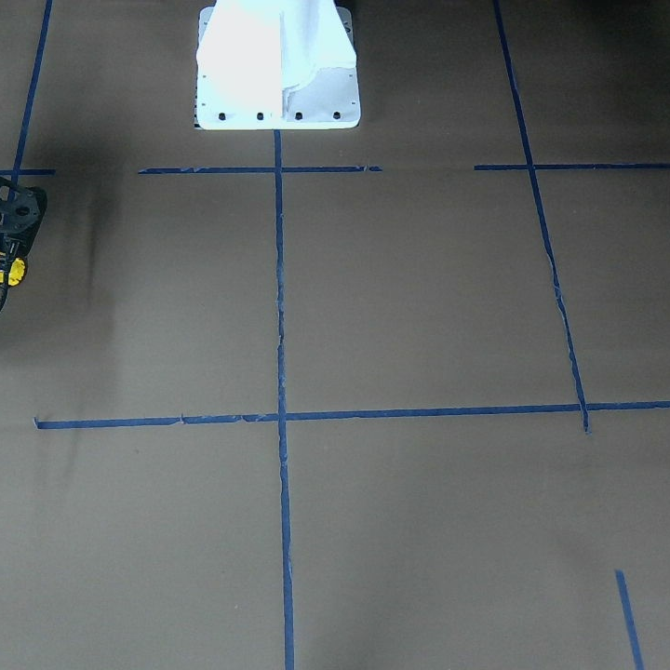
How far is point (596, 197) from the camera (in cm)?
100.5
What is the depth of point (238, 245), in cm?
93.5
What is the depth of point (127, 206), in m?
0.960
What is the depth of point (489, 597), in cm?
75.2
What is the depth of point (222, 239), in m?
0.938
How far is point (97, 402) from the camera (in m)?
0.829
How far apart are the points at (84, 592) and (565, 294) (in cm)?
74.2
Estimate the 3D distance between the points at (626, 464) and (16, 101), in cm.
105.1
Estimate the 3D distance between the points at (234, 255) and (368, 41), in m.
0.483
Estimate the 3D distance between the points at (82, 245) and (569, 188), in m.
0.745
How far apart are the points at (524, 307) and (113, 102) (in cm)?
71.7
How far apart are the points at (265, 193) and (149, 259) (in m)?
0.201
